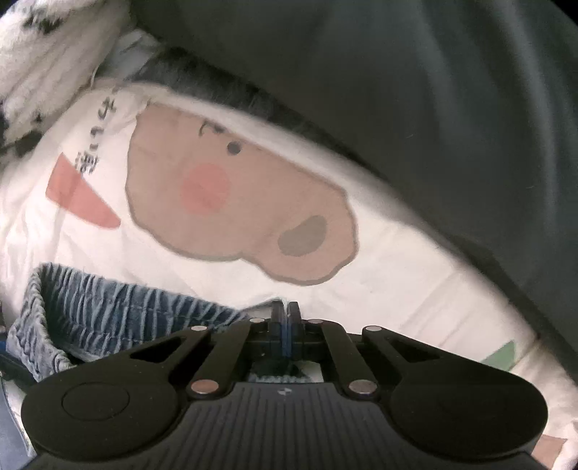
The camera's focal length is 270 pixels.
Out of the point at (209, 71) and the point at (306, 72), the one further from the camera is the point at (209, 71).
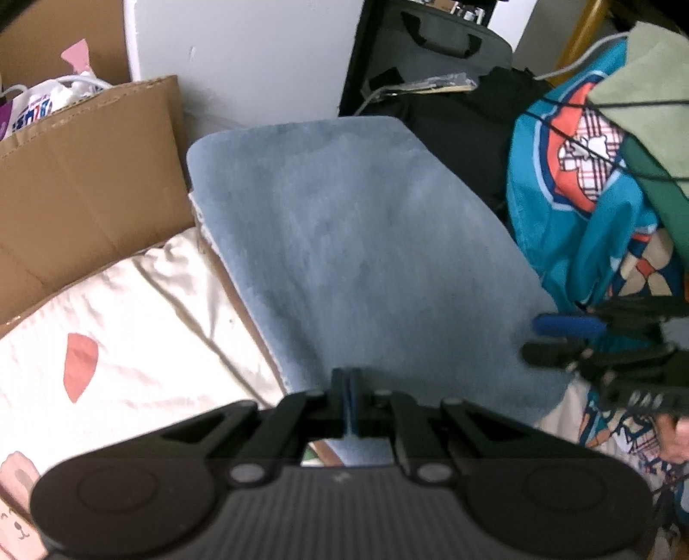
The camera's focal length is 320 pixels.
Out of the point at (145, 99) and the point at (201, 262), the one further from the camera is the point at (201, 262).
